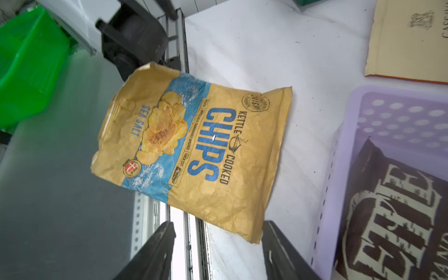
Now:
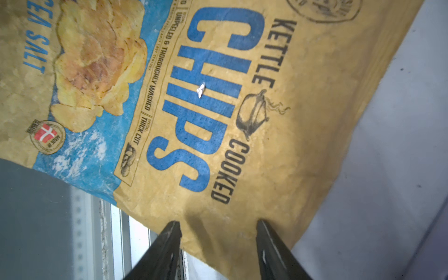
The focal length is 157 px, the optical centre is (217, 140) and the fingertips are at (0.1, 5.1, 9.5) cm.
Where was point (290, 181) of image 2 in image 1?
[253, 169]
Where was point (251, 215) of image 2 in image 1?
[238, 188]
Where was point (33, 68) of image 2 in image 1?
[134, 135]
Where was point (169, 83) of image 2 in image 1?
[198, 137]
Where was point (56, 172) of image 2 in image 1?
[135, 186]
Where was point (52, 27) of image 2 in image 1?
[146, 117]
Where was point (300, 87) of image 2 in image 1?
[251, 132]
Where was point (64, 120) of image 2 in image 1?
[141, 159]
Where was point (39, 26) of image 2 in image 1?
[141, 117]
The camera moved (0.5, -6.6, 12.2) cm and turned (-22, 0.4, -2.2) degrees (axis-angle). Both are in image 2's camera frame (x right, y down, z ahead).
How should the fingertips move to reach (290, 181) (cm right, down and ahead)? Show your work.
In image 1: (253, 169)
Lens distortion: small
With the camera's turn undone = (253, 169) rotated by (22, -0.4, 2.2) degrees = (252, 109)
Parallax in y = 109 − 181 = -72 px
Pixels from centre = 109 − 140 = -31 px
Depth = (focal length × move down − pixels from centre × move ahead) / parallax = (157 × (-6.6) − (-31) × 12.2) / (-72) = (-1036.2 − (-378.2)) / (-72) = -658 / (-72) = 9.1 cm
Right of the camera = (x − centre x) × depth / focal length = (290 − 217) × 9.1 / 157 = 4.2 cm
Down from the camera = (y − centre y) × depth / focal length = (181 − 140) × 9.1 / 157 = 2.4 cm
From the fingertips = (right, down, depth) − fingertips = (4.2, 2.4, 9.1) − (0.1, 5.1, 9.5) = (4.1, -2.7, -0.4) cm
Would closing now pinch that exact spot? no
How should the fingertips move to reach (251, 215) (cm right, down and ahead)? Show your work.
In image 1: (238, 188)
Lens distortion: small
With the camera's turn undone = (238, 188) rotated by (22, -0.4, 2.2) degrees = (235, 127)
Parallax in y = 127 − 215 = -88 px
Pixels from centre = 127 − 140 = -13 px
Depth = (focal length × move down − pixels from centre × move ahead) / parallax = (157 × (-6.6) − (-13) × 12.2) / (-88) = (-1036.2 − (-158.6)) / (-88) = -877.6 / (-88) = 10.0 cm
Right of the camera ≈ 2.1 cm
Down from the camera ≈ 4.5 cm
From the fingertips = (right, down, depth) − fingertips = (2.1, 4.5, 10.0) − (0.1, 5.1, 9.5) = (2.0, -0.6, 0.5) cm
Would closing now pinch that exact spot? maybe
